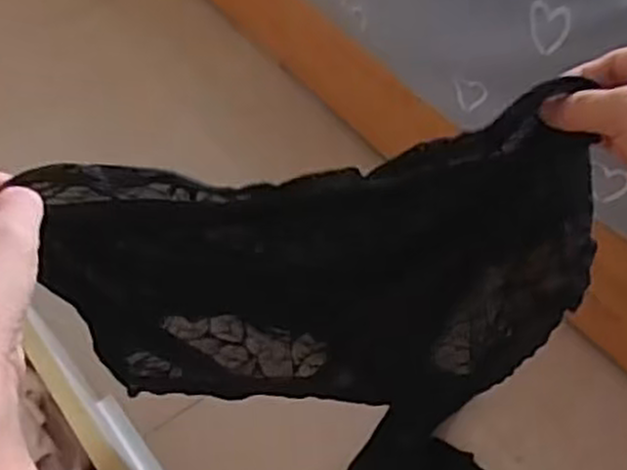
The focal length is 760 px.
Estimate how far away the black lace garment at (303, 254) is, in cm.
49.1
